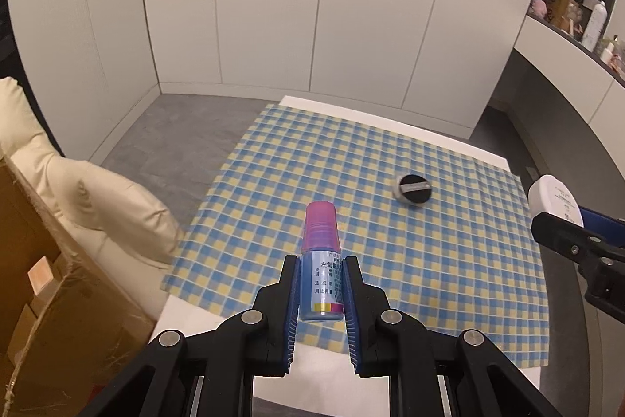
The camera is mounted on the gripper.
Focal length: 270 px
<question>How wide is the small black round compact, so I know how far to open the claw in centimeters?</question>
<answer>About 6.0 cm.</answer>
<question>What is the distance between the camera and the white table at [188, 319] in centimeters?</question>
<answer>Approximately 27.2 cm.</answer>
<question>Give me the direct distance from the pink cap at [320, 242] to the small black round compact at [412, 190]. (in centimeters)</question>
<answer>About 30.8 cm apart.</answer>
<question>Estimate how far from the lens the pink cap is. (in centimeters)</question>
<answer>Roughly 12.2 cm.</answer>
